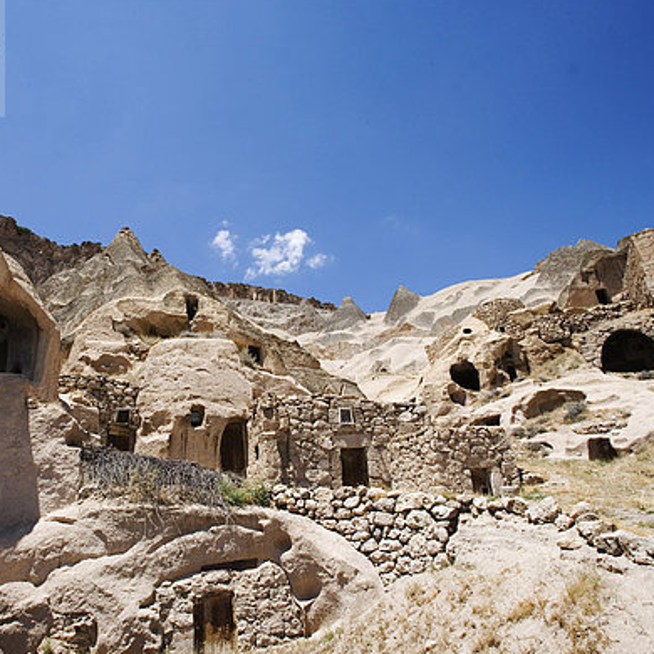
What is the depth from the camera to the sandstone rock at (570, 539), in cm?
668.4
